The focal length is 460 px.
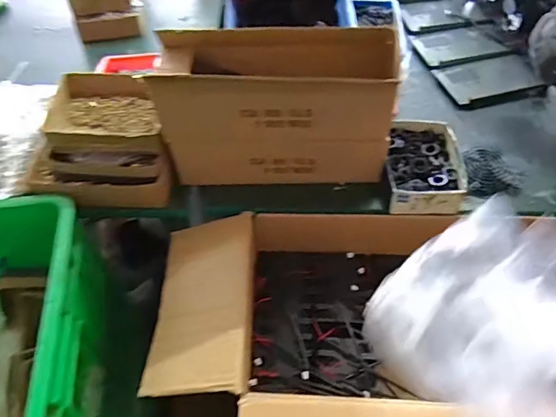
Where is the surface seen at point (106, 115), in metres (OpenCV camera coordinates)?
(-0.265, -0.145, 0.717)

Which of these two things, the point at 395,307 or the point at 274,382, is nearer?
the point at 395,307

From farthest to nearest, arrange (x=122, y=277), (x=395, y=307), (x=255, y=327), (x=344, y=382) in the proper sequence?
1. (x=122, y=277)
2. (x=255, y=327)
3. (x=344, y=382)
4. (x=395, y=307)

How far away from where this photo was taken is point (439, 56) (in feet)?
3.001

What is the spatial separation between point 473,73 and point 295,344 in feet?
1.978

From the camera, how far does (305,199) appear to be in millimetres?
756

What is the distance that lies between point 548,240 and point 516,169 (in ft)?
1.420

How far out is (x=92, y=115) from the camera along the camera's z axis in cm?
71.6

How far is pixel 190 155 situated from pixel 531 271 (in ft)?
1.617

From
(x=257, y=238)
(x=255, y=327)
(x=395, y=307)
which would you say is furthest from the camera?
(x=257, y=238)

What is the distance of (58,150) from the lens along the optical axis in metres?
0.670

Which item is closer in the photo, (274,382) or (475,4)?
(274,382)

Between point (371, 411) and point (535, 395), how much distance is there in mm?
220

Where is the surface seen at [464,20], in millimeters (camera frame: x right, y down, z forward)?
(394, -396, 974)

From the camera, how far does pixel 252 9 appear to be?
31.24 inches

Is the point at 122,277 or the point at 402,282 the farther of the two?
the point at 122,277

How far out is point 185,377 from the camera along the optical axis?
0.588m

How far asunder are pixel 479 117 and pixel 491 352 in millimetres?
558

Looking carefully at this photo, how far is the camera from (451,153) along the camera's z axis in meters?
0.738

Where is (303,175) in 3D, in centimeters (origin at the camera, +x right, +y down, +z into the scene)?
(4.0, -5.3, 72.8)

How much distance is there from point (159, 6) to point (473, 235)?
944 mm

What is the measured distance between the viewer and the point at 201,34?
0.618 m

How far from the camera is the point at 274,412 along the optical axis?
1.780ft
